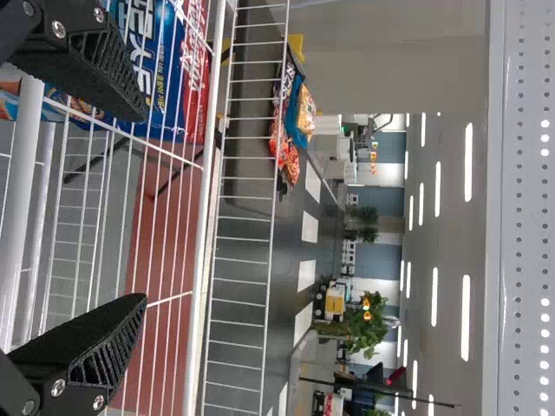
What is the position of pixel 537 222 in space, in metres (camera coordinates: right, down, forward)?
(0.269, 0.017, 0.356)

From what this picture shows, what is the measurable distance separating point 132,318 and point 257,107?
1.11m

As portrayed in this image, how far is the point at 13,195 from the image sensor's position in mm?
235

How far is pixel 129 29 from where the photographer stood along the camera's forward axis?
0.38 metres

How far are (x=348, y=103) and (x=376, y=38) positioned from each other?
0.58 metres

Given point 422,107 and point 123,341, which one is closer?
point 123,341

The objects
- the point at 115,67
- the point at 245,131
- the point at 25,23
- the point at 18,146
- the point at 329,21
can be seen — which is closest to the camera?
the point at 25,23

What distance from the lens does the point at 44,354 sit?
10.6cm

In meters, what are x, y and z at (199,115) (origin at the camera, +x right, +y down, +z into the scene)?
(-0.110, -0.122, 0.459)

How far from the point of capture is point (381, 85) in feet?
6.05

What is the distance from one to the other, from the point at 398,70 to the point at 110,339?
6.055 ft

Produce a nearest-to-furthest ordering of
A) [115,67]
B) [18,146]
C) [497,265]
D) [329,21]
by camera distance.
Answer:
1. [115,67]
2. [18,146]
3. [497,265]
4. [329,21]

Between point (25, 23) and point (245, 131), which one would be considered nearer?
point (25, 23)

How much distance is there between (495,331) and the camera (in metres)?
0.35

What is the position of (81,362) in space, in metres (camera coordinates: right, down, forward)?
(-0.065, 0.051, 0.110)

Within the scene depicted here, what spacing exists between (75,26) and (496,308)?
0.42 metres

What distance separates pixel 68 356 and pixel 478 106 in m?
2.31

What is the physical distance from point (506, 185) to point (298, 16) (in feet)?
4.97

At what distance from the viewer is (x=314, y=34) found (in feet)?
5.21

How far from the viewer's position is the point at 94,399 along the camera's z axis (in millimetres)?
115

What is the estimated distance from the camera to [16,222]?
23.6cm

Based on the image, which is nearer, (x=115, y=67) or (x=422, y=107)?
(x=115, y=67)

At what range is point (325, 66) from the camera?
1.71 m
